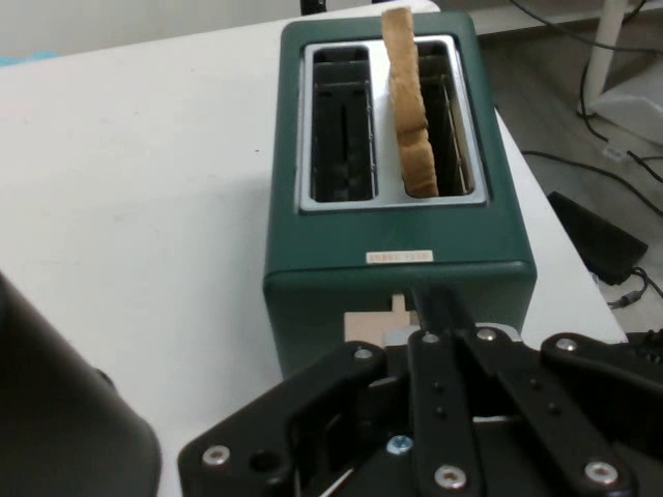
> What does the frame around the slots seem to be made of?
It seems to be made of shiny metal.
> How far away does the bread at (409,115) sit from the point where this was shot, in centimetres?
30.4
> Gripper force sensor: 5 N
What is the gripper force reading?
The gripper force reading is 5 N.
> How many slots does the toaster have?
The toaster has two slots.
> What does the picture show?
A black robot gripper is in front of a green toaster on a white table, with a slice of bread sticking up from one of the toaster's slots.
